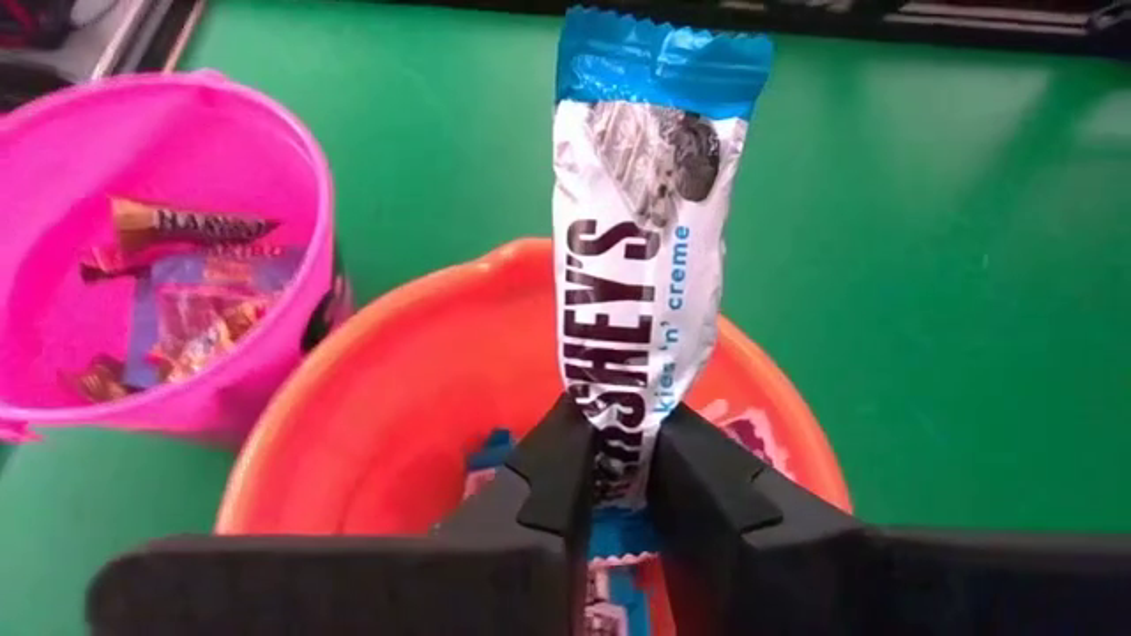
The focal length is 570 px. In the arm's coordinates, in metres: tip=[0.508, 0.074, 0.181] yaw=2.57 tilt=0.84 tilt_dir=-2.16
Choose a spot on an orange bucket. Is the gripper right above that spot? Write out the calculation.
Orange bucket: pixel (354, 440)
Spot straight below the gripper: (622, 422)
Error right in the image ≈ -0.078 m
Error up in the image ≈ 0.018 m (as if seen from straight overhead; perspective puts the point's pixel below the landing spot)
Image right, in the arm's axes = (cos(yaw), sin(yaw)) = (cos(2.57), sin(2.57)) = (-0.841, 0.541)
Image up, in the arm's axes = (-sin(yaw), cos(yaw)) = (-0.541, -0.841)
Move = error right * image right + error up * image up = -0.078 * (-0.841, 0.541) + 0.018 * (-0.541, -0.841) = (0.056, -0.057) m
Target = tip + move = (0.508, 0.074) + (0.056, -0.057) = (0.564, 0.017) m
Distance to move = sqrt(0.056^2 + (-0.057)^2) = 0.080 m
Lined up (within 0.02 m)? 0.080 >= 0.02, so no
